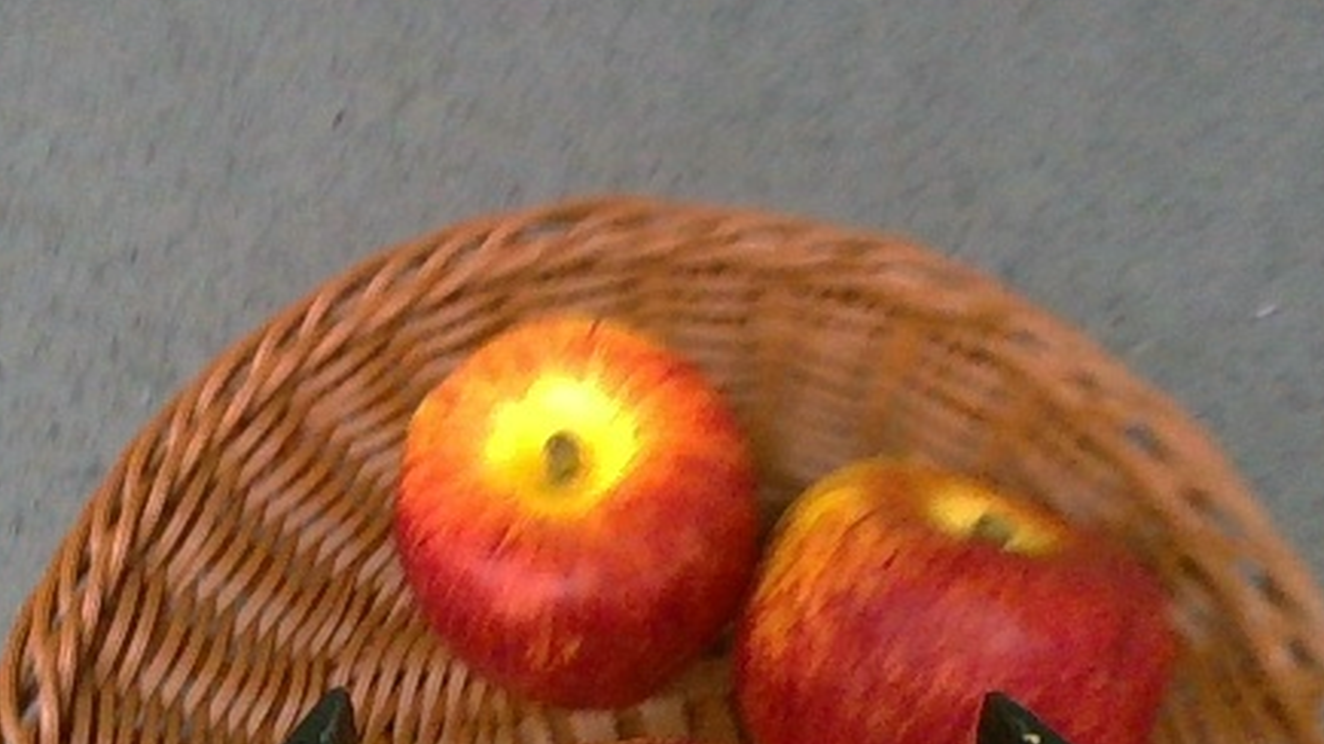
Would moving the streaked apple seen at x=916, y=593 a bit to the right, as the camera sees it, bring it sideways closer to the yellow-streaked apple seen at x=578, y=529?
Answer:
no
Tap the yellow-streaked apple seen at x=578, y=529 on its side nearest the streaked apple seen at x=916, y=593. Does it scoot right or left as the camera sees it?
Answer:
left
